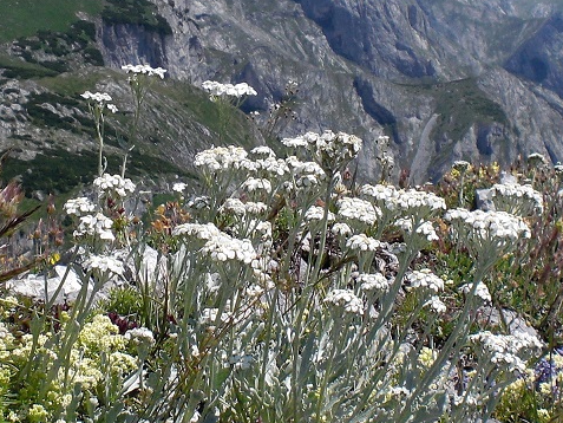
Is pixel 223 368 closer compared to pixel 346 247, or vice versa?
pixel 223 368

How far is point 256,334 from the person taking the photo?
5.04m

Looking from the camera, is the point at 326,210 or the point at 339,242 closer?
the point at 326,210

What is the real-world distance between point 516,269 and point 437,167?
367 inches

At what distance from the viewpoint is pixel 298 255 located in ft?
26.3

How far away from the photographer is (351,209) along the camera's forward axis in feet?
16.3

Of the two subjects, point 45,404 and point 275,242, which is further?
point 275,242

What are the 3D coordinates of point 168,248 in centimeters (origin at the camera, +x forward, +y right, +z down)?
(601, -96, 32)

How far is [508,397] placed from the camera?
19.7 feet

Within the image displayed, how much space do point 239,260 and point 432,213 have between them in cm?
185

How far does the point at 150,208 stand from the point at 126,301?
892 mm

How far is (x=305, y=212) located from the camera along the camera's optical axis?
5.60 meters

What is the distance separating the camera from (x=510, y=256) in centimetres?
858

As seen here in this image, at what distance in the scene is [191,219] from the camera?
290 inches

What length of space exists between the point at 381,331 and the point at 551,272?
3.45 m

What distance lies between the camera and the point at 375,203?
22.1 ft

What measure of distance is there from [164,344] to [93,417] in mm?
890

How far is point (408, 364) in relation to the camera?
16.2 feet

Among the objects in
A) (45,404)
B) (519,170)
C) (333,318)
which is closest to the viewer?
(45,404)

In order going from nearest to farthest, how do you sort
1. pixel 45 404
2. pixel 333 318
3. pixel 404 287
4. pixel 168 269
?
pixel 45 404, pixel 333 318, pixel 168 269, pixel 404 287

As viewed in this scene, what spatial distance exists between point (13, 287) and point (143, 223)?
114 cm

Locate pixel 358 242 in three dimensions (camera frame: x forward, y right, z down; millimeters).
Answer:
(4576, 501, 205)

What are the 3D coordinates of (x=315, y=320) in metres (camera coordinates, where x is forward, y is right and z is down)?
(5.06, 0.25, 0.79)
